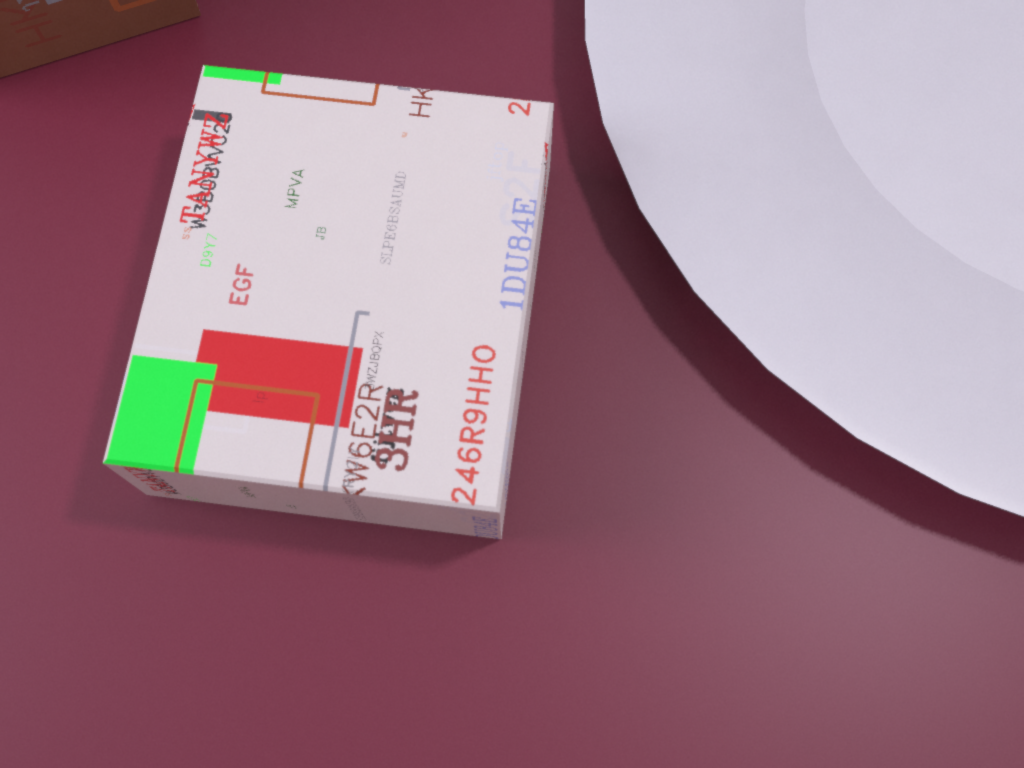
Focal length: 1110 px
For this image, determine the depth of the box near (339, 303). Its depth is about 220 millimeters.
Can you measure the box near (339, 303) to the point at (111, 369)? Roughly 61 millimeters in a straight line.
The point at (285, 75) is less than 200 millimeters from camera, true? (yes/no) no
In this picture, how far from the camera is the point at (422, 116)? The depth is 233 millimeters.
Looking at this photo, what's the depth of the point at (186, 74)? It's 270 millimeters away.
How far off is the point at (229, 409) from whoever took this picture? Roughly 213 millimeters from the viewpoint.
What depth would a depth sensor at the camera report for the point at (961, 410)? It's 228 millimeters away.
